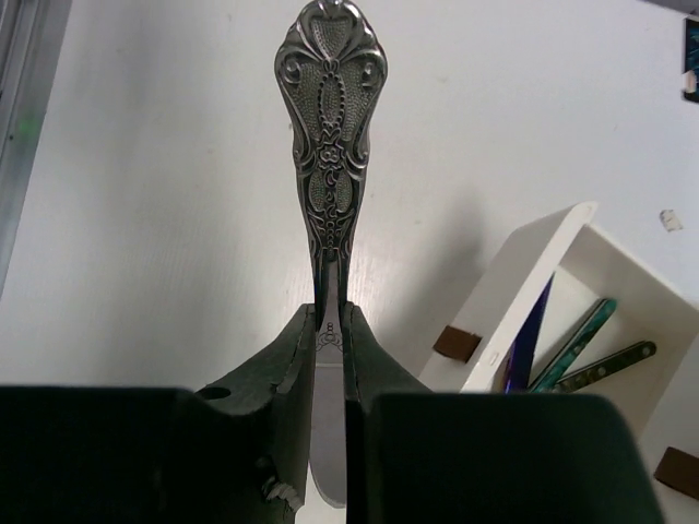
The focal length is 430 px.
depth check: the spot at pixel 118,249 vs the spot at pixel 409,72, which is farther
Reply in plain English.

The spot at pixel 409,72 is deeper.

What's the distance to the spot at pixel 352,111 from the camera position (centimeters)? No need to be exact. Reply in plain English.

The camera is 11 centimetres from the spot at pixel 352,111.

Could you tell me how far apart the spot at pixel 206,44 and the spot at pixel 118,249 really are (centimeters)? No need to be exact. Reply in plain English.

Around 21 centimetres.

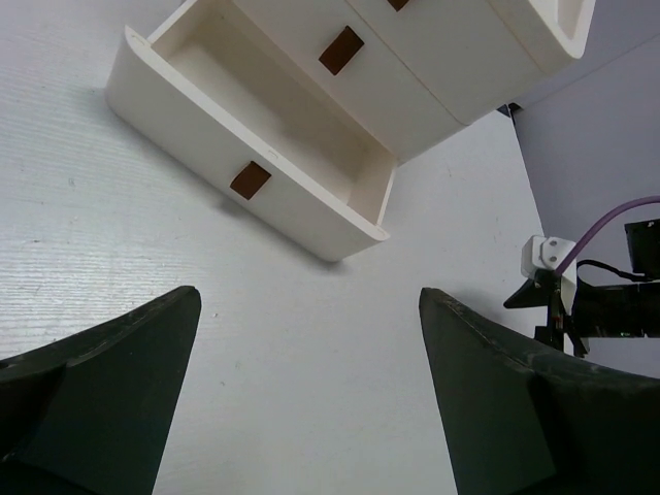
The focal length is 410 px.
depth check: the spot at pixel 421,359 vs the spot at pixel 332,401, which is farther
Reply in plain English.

The spot at pixel 421,359 is deeper.

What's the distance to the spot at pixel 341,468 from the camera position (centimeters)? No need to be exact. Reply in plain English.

The camera is 36 centimetres from the spot at pixel 341,468.

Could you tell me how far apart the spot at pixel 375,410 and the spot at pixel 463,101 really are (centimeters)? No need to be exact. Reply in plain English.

Around 30 centimetres.

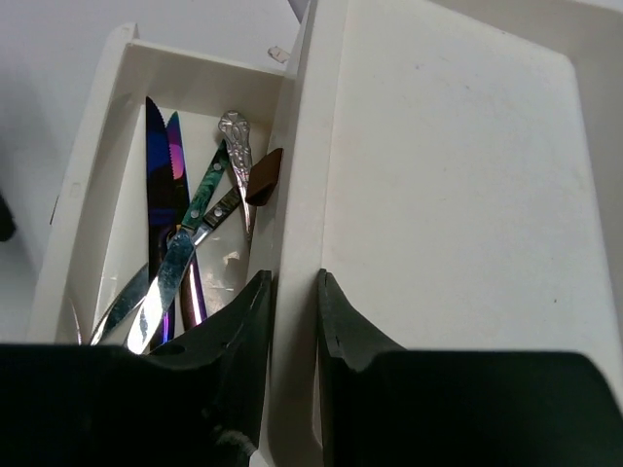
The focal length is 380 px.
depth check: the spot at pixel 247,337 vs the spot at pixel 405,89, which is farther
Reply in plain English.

The spot at pixel 405,89 is deeper.

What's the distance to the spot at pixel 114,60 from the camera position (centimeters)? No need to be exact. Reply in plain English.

The camera is 26 centimetres from the spot at pixel 114,60.

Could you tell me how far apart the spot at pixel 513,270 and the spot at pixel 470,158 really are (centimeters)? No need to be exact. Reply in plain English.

Around 7 centimetres.

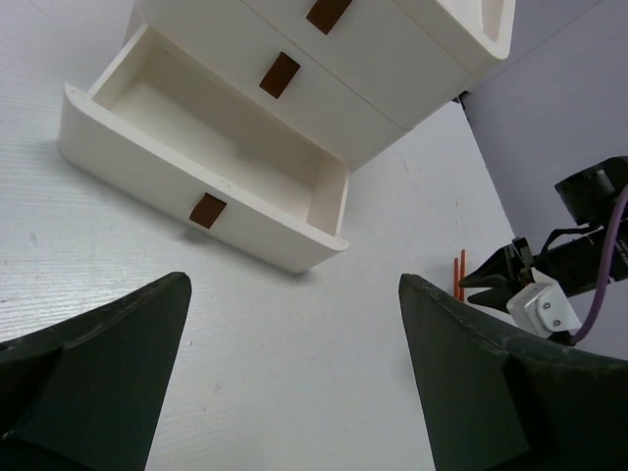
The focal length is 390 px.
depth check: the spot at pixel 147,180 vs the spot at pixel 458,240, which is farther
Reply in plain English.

The spot at pixel 458,240 is deeper.

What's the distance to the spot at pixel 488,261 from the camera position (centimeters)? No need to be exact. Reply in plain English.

The camera is 50 centimetres from the spot at pixel 488,261.

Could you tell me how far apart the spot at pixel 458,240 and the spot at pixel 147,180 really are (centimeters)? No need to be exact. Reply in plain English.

Around 50 centimetres.

